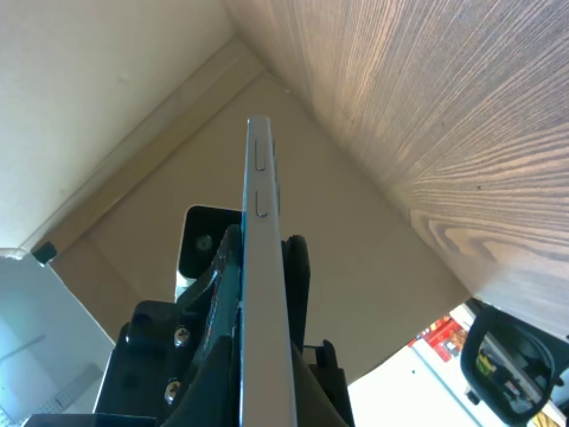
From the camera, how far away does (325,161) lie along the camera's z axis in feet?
2.851

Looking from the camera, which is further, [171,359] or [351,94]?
[351,94]

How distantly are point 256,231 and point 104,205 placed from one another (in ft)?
3.180

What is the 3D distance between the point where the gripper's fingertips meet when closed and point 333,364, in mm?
104

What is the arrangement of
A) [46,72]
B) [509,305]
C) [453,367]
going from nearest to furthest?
[46,72]
[509,305]
[453,367]

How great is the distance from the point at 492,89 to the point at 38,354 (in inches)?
87.86

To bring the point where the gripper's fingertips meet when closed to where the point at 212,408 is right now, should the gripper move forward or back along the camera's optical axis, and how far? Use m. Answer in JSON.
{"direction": "back", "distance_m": 0.035}

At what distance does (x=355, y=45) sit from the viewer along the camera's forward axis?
38.7 centimetres

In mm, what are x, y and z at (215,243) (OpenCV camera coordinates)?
(-37, 16, 202)

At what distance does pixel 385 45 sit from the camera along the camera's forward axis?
0.333 m

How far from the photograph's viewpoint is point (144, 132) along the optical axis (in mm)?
909

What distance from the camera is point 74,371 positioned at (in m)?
1.936

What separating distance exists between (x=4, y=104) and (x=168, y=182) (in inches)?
15.85

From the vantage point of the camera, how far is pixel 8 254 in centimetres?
92.0

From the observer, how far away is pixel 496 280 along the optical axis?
23.15 inches

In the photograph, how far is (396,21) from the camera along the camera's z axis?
29.1 cm

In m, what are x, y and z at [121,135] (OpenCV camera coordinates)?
(-0.385, -0.183, 0.881)

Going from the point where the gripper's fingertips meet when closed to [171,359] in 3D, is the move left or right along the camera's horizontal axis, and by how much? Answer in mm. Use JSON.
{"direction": "left", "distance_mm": 39}

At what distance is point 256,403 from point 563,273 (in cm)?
41.5

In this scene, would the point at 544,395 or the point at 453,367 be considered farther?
the point at 453,367

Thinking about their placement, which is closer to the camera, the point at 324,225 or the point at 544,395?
the point at 324,225

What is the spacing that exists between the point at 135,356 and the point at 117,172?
0.879 m

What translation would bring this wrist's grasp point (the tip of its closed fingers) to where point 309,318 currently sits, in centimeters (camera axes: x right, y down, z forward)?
(6.2, 19.9, 76.8)

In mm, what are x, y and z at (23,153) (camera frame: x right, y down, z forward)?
(-489, -112, 683)

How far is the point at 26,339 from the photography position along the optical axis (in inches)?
72.81

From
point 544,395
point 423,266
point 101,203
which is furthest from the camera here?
point 544,395

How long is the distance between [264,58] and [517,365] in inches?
62.34
